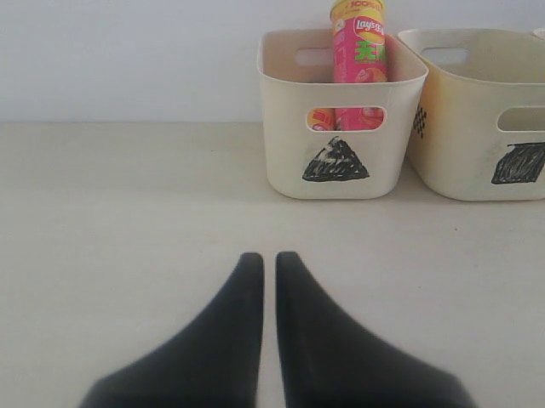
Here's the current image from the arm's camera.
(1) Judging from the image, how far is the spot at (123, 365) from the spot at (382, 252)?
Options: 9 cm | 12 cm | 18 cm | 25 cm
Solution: 25 cm
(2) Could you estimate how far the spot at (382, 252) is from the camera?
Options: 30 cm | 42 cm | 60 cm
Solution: 42 cm
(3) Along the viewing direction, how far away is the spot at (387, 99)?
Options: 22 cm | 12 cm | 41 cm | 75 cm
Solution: 41 cm
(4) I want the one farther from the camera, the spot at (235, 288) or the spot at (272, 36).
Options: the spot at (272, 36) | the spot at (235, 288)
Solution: the spot at (272, 36)
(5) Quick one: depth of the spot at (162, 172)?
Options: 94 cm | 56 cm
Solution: 56 cm
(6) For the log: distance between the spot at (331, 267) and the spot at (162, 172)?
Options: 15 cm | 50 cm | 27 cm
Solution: 27 cm
